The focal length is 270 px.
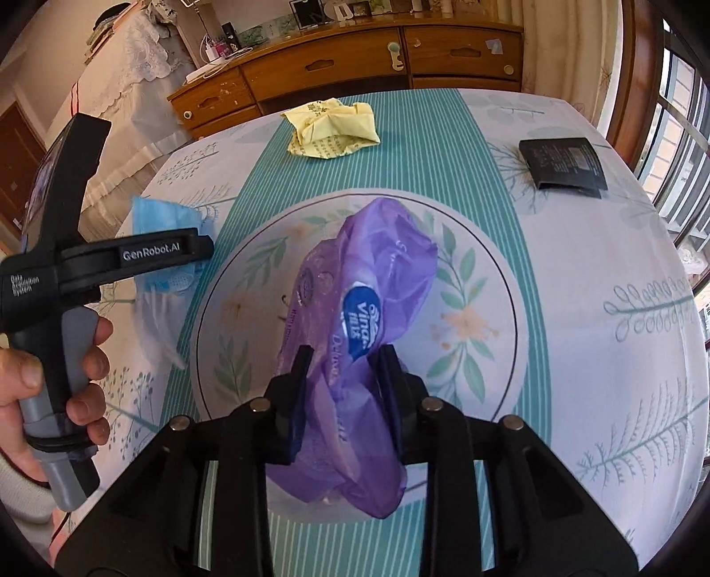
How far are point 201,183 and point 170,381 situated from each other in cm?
22.7

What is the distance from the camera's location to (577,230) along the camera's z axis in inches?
5.37

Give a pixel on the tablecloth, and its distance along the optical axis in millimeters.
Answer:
[577,275], 122 millimeters

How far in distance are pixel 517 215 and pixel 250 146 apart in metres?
0.295

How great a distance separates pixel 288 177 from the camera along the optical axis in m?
0.229

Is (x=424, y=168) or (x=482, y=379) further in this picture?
(x=424, y=168)

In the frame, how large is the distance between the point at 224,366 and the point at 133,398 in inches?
3.93

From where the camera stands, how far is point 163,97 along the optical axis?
73.6 centimetres

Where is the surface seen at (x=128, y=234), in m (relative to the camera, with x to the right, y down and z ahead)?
(-0.293, -0.061, 0.276)

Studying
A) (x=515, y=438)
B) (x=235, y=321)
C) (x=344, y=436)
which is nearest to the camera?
(x=515, y=438)

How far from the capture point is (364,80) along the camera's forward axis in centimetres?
64.3

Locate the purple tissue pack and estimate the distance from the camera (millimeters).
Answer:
[368,320], 102 millimeters

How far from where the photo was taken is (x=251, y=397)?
134 millimetres

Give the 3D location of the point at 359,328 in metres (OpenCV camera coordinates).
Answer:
(0.004, 0.018, 0.100)

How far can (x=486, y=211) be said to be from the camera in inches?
6.35

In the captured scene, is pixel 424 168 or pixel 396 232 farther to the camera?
pixel 424 168

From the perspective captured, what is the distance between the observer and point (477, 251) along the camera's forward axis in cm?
14.8

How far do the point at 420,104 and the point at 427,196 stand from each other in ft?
0.544

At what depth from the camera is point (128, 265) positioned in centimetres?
13.1
